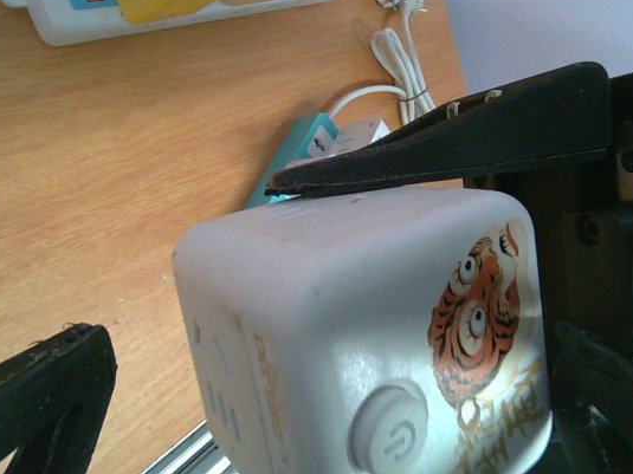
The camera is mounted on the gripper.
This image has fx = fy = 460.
If you set aside whichever of the power strip at (59,19) and the white cube socket at (365,345) is farther from the camera, is the power strip at (59,19) what remains?
no
Which one, the power strip at (59,19) or the white cube socket at (365,345), is not the leftmost of the two?
the white cube socket
Suppose a half-photo thumbnail must exclude the power strip at (59,19). Which half, left or right, should it show?
right
If the picture were flipped upside down, would the white cube socket at (365,345) be above the power strip at (59,19)?
yes
